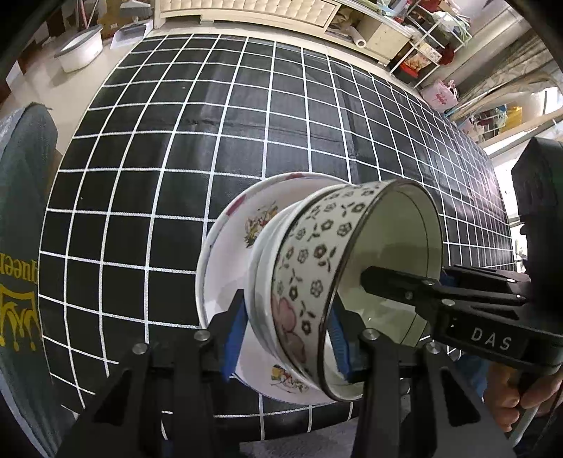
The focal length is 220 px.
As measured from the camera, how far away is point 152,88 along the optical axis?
0.634 feet

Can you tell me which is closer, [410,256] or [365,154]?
[410,256]

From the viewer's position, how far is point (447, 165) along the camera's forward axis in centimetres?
35.3

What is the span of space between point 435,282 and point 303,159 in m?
0.188

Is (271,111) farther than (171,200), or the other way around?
(271,111)

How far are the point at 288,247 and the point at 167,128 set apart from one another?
0.210 meters

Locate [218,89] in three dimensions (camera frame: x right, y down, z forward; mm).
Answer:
(-84, -189, 221)

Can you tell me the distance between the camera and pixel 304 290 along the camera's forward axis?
0.069m

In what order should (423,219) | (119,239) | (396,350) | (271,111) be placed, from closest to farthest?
(396,350) < (423,219) < (119,239) < (271,111)

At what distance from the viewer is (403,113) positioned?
0.336 metres

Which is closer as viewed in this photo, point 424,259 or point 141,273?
point 424,259

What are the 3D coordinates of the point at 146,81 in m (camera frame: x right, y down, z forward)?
(-0.190, -0.214, 0.192)

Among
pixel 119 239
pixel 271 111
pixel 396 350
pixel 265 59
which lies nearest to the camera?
pixel 396 350

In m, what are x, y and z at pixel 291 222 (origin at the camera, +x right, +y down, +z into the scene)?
(0.003, -0.006, 0.089)

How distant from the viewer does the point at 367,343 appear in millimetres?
69

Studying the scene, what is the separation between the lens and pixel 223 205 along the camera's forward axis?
19.5 centimetres

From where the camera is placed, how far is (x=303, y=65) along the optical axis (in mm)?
278

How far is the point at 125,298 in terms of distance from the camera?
149 millimetres

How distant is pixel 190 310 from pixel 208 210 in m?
0.092

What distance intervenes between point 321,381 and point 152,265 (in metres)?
0.165

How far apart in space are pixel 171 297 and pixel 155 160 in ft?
0.445

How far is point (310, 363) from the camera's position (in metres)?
0.067

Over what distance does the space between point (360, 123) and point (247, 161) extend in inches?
7.63
